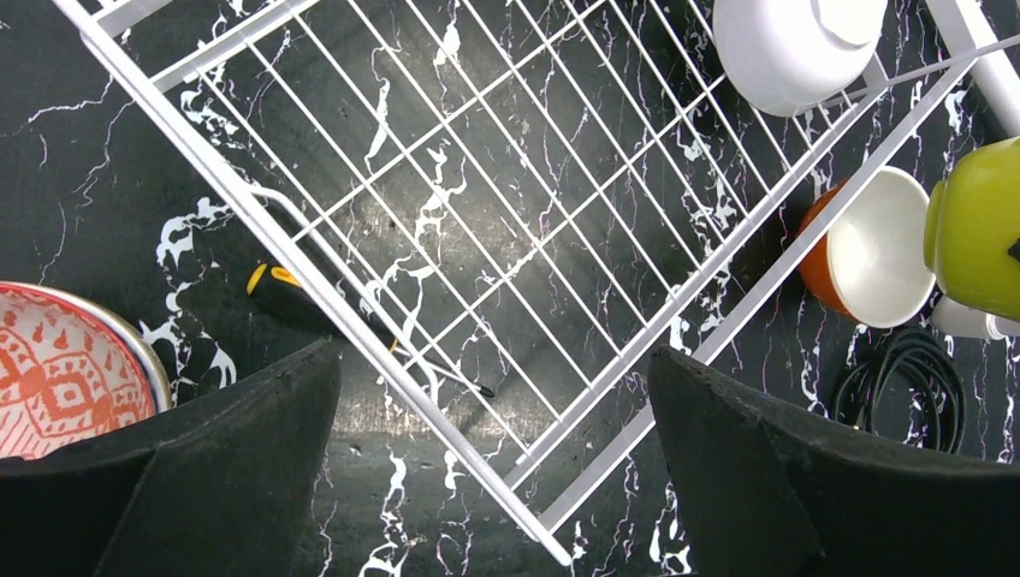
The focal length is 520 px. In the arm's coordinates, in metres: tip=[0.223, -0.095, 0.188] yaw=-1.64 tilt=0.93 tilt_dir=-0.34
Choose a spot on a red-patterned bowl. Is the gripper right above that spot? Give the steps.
Red-patterned bowl: at (76, 393)
Spot straight below the gripper: (403, 326)
Gap right in the picture ≈ -0.148 m
Gap up in the picture ≈ -0.028 m
Picture right, in the arm's axes = (cos(yaw), sin(yaw)) = (cos(-1.64), sin(-1.64)) = (-0.069, -0.998)
Picture up, in the arm's axes = (-sin(yaw), cos(yaw)) = (0.998, -0.069)
Move = gap right · picture right + gap up · picture up = -0.148 · (-0.069, -0.998) + (-0.028) · (0.998, -0.069) = (-0.018, 0.150) m
New position = tip + move = (0.223, -0.095) + (-0.018, 0.150) = (0.205, 0.055) m
Distance to move = √((-0.018)² + 0.150²) = 0.151 m
Lined up (within 0.02 m)? 0.151 ≥ 0.02, so no
